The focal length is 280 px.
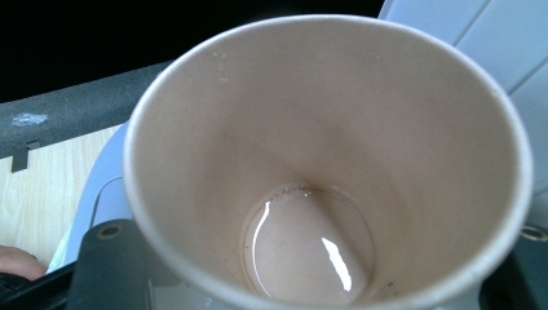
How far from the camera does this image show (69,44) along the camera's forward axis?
120.2 cm

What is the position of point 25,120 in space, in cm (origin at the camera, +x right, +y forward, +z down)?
(-117.7, 132.1, -16.1)

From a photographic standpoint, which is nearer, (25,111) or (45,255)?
(45,255)

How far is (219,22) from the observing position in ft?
4.580

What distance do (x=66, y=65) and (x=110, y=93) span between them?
214mm

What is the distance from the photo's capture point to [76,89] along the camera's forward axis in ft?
4.706

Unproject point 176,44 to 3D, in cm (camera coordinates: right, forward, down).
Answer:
(-49.1, 141.5, -55.7)

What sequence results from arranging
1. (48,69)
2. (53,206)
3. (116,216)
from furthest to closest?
(48,69) > (53,206) > (116,216)

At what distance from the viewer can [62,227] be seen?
0.383 meters

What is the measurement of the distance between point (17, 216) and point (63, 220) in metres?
0.067

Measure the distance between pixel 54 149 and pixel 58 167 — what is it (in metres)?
0.041

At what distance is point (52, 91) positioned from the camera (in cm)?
135.8

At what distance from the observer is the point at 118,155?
0.150 m

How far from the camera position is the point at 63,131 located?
1301 mm

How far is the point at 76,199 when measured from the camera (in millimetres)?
408

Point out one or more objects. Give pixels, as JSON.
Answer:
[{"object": "cup", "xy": [323, 160]}]

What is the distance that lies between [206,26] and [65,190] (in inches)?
47.07

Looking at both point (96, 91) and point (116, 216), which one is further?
point (96, 91)
